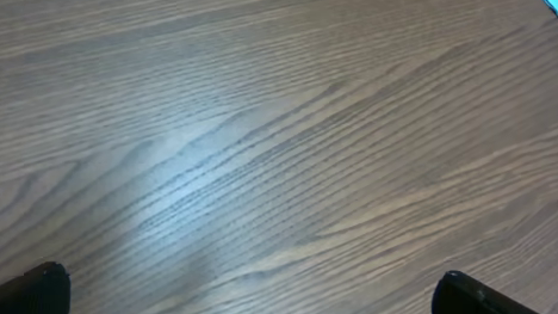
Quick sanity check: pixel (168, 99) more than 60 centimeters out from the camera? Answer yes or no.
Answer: no
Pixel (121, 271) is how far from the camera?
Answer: 27.6 centimeters
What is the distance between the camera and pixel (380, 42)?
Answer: 39.2 centimeters
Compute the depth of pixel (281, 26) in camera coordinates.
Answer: 35.6 centimeters
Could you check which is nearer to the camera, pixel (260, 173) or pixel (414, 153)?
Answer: pixel (260, 173)
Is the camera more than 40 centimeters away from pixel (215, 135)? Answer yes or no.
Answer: no
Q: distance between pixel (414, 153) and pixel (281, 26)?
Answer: 17.5 centimeters
